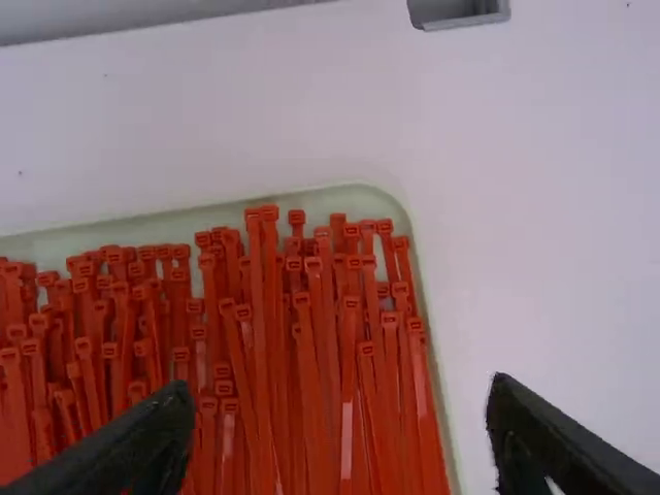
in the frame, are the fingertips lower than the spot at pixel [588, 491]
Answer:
No.
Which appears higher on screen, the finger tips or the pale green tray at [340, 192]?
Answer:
The pale green tray at [340, 192].
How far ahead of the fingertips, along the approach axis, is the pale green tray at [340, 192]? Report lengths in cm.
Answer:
15.4 cm.
